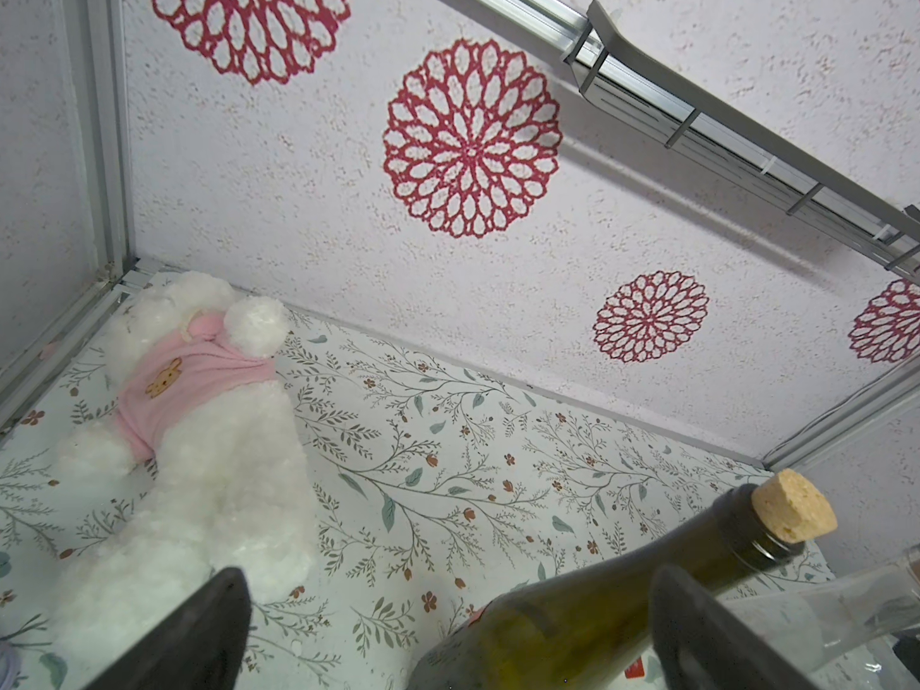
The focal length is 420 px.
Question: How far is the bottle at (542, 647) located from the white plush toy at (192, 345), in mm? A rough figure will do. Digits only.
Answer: 342

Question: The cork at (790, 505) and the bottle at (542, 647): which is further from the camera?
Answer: bottle

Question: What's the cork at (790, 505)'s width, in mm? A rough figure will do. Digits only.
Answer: 22

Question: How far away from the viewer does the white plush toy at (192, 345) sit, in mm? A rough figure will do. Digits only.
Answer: 365

